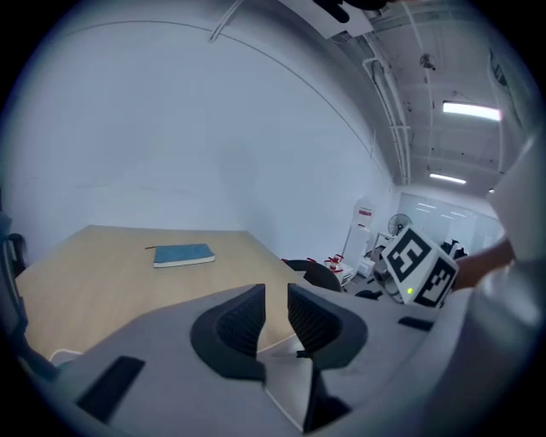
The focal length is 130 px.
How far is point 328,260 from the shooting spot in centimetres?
120.2

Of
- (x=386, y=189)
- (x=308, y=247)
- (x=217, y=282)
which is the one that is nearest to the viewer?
(x=217, y=282)

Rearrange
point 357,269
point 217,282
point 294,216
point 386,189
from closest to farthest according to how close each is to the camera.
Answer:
point 217,282 < point 294,216 < point 357,269 < point 386,189

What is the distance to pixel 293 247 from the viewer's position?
1.194 m

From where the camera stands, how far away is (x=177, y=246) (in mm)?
447

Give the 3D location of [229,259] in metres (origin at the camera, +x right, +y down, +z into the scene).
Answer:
(-0.176, 0.163, 0.476)

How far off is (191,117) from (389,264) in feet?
3.104

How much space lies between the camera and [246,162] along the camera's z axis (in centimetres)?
76.8

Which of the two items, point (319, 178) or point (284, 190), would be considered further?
point (319, 178)

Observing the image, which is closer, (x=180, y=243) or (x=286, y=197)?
(x=180, y=243)

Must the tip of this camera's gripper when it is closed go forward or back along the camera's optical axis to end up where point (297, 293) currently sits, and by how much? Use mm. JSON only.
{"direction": "back", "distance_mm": 25}

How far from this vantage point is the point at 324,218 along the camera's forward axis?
137.3 centimetres

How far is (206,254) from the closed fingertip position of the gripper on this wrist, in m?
0.435

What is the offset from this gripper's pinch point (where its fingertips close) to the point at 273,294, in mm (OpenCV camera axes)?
(-10, 167, 229)

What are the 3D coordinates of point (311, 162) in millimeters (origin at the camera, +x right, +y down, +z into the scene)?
(338, -502, 1074)

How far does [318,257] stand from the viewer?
150.0cm

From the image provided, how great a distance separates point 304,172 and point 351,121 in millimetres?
1219

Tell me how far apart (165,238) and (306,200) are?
42.09 inches

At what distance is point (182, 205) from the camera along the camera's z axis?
61.8cm

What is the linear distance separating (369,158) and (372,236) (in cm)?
203.5

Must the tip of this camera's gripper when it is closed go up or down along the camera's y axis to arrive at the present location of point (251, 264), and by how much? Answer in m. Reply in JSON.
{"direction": "down", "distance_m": 0.126}

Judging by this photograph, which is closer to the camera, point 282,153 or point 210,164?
point 210,164

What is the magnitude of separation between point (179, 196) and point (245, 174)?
1.341ft

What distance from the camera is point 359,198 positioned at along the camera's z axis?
1840 mm

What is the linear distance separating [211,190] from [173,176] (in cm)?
22.1

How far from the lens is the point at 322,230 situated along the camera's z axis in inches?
55.41

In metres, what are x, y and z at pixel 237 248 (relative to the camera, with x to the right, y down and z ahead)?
(-0.173, 0.144, 0.588)
